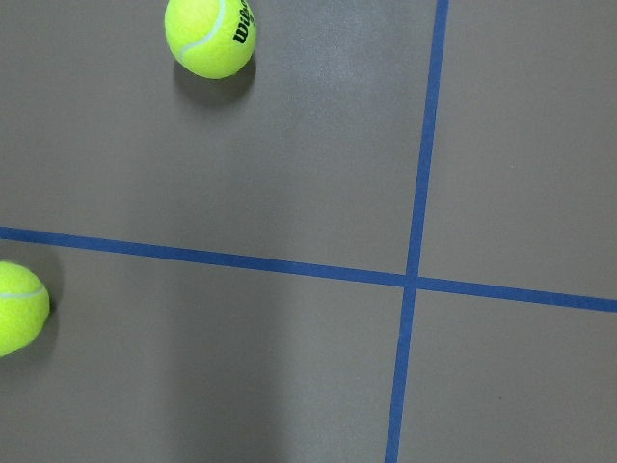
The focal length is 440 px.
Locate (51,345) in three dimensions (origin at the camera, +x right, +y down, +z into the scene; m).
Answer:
(-0.210, 0.095, 0.362)

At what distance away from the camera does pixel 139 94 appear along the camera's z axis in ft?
1.213

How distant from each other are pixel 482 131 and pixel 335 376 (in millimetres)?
235

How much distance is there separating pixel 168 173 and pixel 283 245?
11.3cm

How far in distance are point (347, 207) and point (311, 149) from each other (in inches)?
2.24

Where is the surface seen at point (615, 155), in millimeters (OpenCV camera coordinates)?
(254, -61, 367)

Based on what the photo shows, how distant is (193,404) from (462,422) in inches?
8.58

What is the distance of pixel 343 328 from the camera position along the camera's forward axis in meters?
0.362

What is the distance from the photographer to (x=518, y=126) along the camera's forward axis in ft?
1.207

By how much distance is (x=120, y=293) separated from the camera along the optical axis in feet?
1.192

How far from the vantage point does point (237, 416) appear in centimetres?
36.0

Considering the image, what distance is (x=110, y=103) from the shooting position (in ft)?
1.212

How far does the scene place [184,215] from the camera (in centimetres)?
36.6

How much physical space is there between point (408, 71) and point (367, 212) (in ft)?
0.401

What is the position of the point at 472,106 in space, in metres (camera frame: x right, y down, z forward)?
(0.136, -0.102, 0.369)

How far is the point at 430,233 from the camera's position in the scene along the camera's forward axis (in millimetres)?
365

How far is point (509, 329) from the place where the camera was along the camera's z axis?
36.1 cm

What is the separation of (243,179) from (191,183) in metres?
0.043
